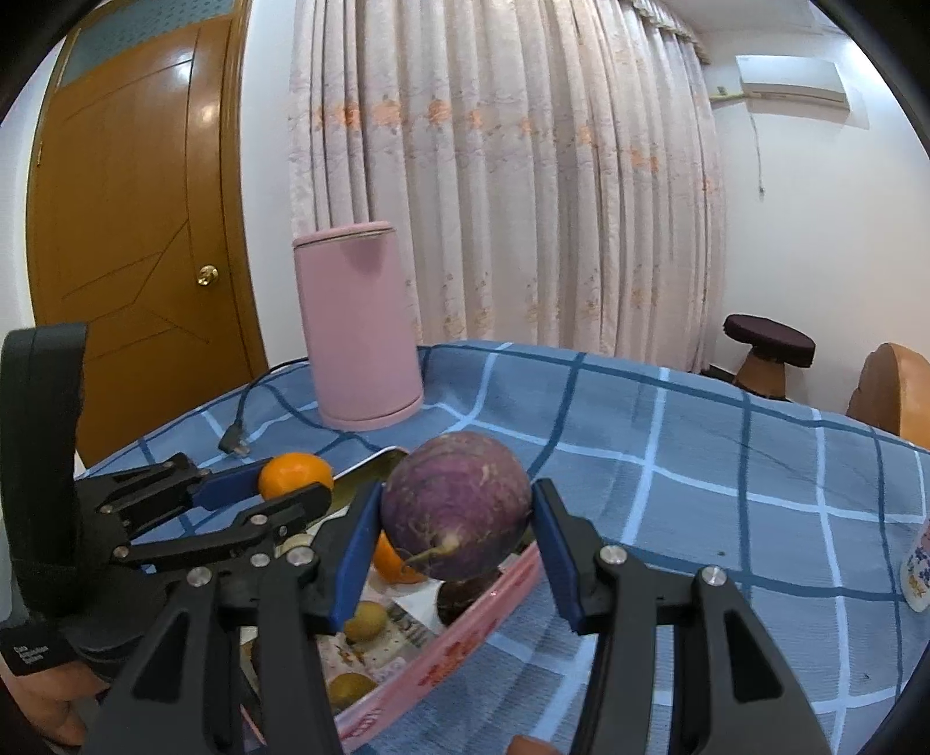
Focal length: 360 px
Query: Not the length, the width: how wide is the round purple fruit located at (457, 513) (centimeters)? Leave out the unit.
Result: 4.5
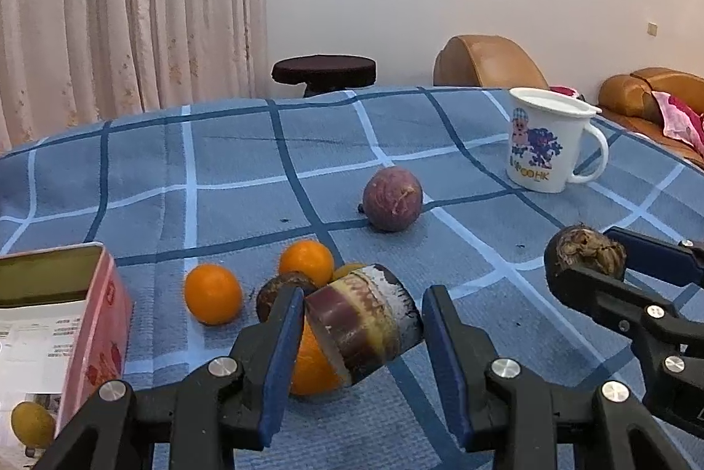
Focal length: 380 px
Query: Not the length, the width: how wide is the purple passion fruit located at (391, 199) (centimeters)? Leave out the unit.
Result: 5.1
